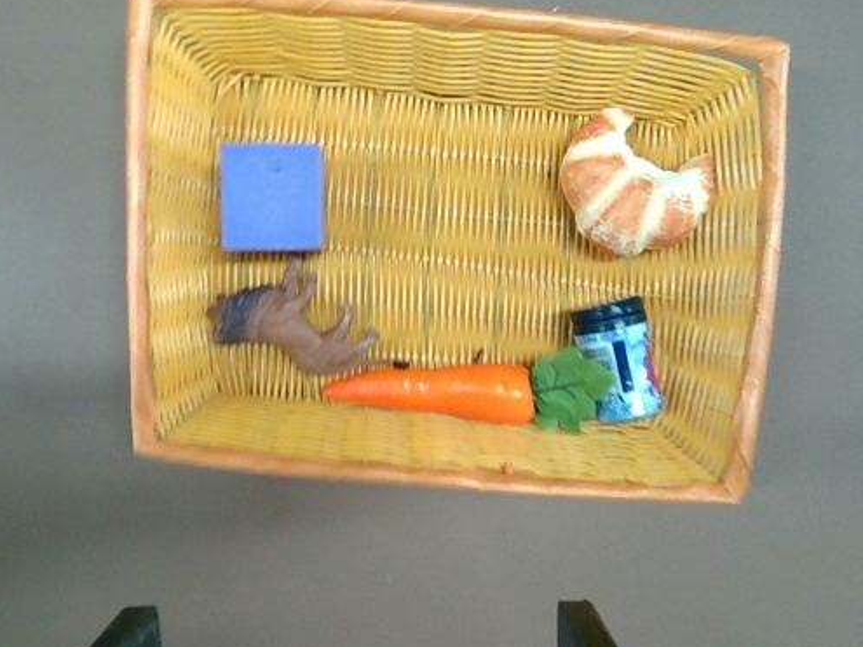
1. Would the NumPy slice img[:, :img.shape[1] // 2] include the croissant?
no
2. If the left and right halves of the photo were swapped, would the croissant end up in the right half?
no
